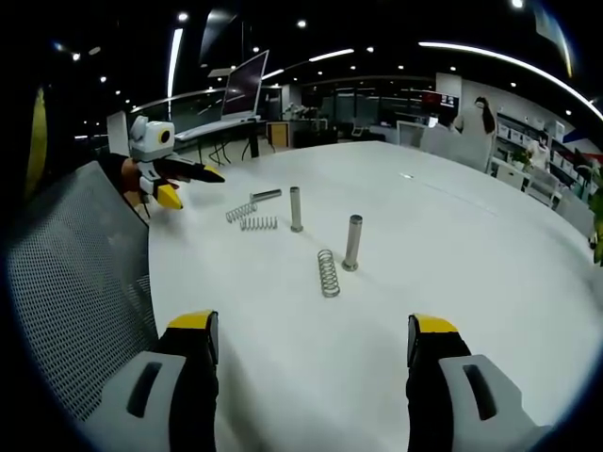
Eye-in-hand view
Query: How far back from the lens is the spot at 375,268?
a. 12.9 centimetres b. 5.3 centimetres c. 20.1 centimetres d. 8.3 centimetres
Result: c
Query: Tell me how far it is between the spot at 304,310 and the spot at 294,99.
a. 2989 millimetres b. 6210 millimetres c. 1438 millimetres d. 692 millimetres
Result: b
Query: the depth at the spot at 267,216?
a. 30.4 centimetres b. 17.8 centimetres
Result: a
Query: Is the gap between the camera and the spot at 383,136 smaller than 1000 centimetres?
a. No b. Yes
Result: b
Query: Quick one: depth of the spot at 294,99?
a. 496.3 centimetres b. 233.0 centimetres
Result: a
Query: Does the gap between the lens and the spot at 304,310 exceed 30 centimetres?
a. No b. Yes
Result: a
